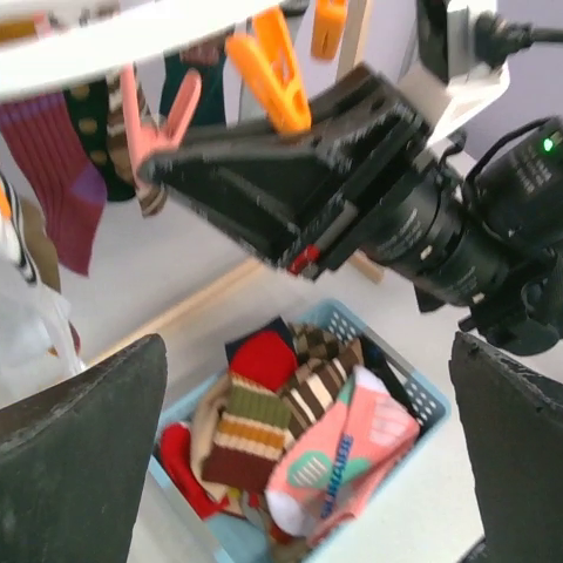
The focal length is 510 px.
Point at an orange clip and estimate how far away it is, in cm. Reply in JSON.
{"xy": [260, 53], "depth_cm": 20.1}
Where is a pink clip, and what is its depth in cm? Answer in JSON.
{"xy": [150, 137], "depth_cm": 22.2}
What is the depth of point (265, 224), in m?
0.244
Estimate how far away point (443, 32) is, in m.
0.209
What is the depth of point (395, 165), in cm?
22.8
